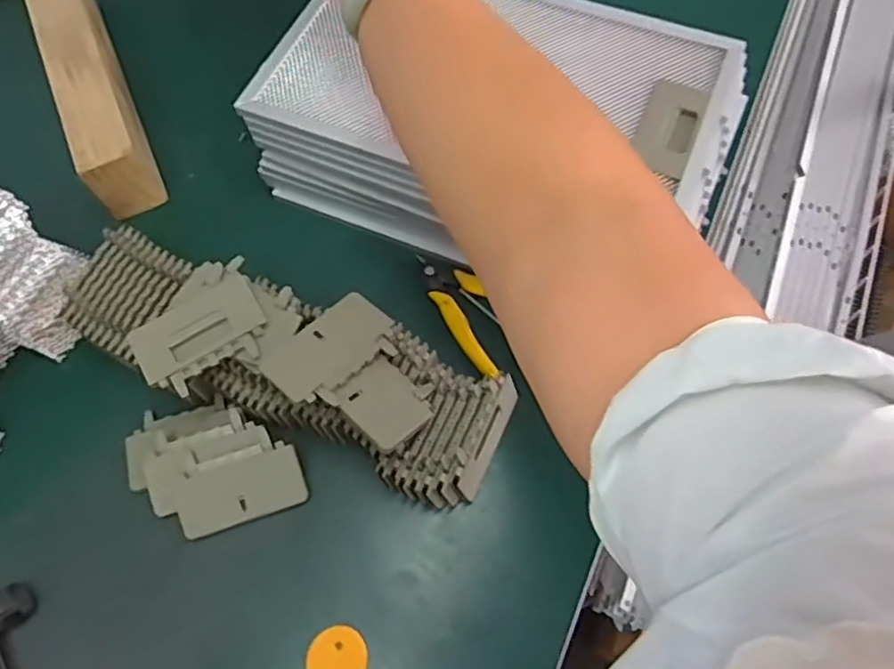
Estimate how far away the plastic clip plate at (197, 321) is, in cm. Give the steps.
Opposite edges: (138, 365), (253, 293)
Real size ≈ 9.1 cm
Size in pixels = √((253 - 138)² + (365 - 293)²) = 136 px
Focal length ≈ 650 px
Depth = focal length × real size / size in pixels = 650 × 9.1 / 136 = 43.5 cm
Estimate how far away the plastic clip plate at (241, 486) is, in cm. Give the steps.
Opposite edges: (176, 510), (300, 467)
Real size ≈ 9.1 cm
Size in pixels = √((300 - 176)² + (510 - 467)²) = 131 px
Depth = focal length × real size / size in pixels = 650 × 9.1 / 131 = 45.2 cm
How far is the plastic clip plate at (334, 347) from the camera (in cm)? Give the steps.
Opposite edges: (277, 388), (380, 309)
Real size ≈ 8.6 cm
Size in pixels = √((380 - 277)² + (388 - 309)²) = 130 px
Depth = focal length × real size / size in pixels = 650 × 8.6 / 130 = 43.0 cm
